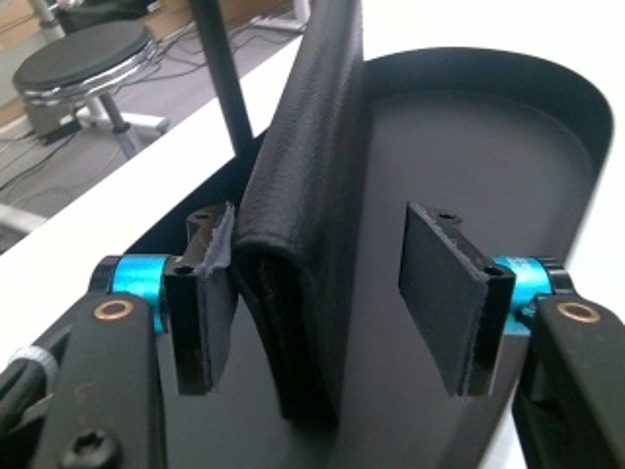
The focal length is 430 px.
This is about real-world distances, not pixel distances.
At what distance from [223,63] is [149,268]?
4.83 inches

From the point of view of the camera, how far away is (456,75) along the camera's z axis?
0.889ft

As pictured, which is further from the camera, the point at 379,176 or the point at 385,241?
the point at 379,176

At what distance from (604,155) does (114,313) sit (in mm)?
215

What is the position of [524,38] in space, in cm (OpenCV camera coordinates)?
(15.8, -14.7, 32.6)

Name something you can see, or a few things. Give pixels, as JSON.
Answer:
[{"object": "wallet", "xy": [309, 196]}]

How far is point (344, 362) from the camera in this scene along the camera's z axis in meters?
0.16

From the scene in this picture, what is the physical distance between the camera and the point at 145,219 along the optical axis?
0.893 feet

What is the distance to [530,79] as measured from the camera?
0.25 meters

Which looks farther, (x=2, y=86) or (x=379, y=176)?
(x=2, y=86)

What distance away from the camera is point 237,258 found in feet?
0.29

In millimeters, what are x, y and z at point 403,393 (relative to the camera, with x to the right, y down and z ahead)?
(32, 57, 154)

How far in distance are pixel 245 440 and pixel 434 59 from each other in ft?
0.79

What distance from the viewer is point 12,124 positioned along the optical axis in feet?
6.25

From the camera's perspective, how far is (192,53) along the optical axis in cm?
212.2

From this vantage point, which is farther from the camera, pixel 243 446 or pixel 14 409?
pixel 243 446

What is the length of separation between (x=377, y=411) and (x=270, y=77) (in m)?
0.31

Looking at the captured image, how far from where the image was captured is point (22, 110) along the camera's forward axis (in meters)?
1.91
